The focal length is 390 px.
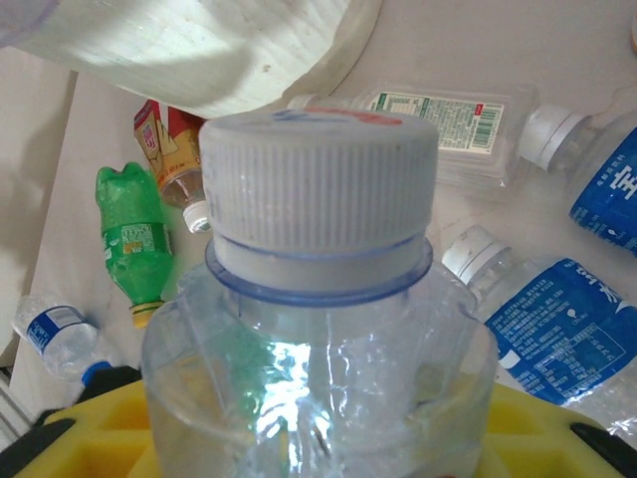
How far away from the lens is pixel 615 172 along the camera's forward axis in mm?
164

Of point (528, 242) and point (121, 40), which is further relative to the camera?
point (528, 242)

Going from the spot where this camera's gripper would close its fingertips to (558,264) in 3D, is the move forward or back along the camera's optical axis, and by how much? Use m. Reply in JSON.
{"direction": "forward", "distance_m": 0.090}

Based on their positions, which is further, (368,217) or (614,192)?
(614,192)

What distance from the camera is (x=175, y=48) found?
219 mm

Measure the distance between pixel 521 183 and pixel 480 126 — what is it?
63 millimetres

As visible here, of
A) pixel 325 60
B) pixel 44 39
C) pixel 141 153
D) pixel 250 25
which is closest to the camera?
pixel 44 39

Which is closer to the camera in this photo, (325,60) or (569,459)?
(569,459)

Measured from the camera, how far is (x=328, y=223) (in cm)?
4.7

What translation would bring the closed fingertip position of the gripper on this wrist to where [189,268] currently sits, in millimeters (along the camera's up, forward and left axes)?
(5, 294, 127)

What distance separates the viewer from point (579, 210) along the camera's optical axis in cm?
18.2

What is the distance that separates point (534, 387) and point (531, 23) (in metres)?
0.22

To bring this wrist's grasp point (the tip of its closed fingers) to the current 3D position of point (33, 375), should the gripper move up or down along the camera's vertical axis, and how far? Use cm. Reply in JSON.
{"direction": "down", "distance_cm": 15.7}

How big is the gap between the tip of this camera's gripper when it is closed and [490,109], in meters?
0.17

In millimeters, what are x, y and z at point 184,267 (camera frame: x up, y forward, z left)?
(-28, 392, 132)

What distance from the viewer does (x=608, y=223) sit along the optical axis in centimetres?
17.4

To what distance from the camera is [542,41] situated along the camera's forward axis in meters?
0.24

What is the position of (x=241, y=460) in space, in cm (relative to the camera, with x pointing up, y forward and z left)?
(-2.8, 4.8, 0.9)

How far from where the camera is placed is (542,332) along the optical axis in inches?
6.76

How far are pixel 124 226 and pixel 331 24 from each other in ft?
0.83

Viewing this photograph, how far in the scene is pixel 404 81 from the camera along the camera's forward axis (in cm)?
28.7

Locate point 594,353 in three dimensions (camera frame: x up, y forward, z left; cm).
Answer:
(-4.8, 16.1, -11.6)

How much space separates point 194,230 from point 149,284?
7.8 cm

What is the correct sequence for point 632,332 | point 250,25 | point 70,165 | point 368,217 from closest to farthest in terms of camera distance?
1. point 368,217
2. point 632,332
3. point 250,25
4. point 70,165

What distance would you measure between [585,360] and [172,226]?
1.192ft

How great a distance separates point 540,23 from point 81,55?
0.27m

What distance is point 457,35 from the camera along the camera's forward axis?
0.27m
